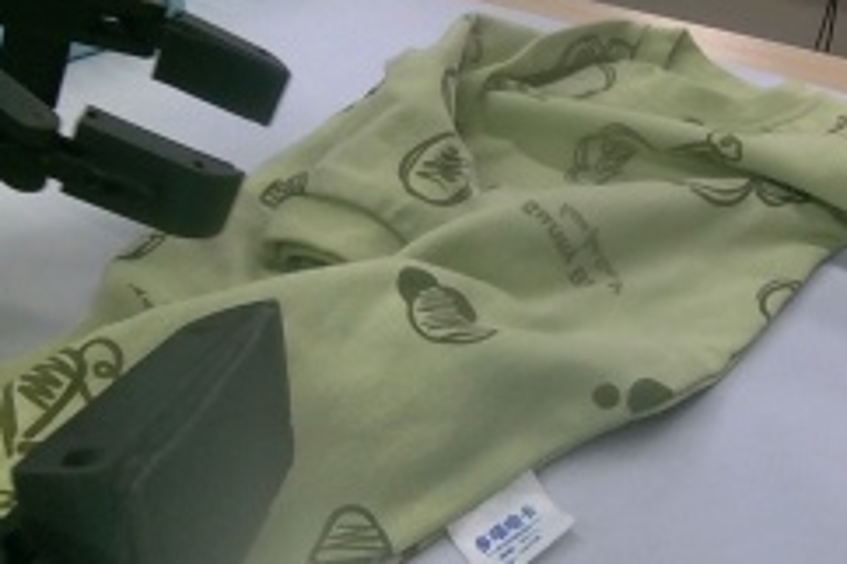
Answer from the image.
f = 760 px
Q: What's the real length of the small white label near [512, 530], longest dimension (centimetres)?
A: 2.5 cm
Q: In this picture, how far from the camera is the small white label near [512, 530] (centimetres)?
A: 18.3 cm
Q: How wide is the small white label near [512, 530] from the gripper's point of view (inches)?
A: 0.7 in
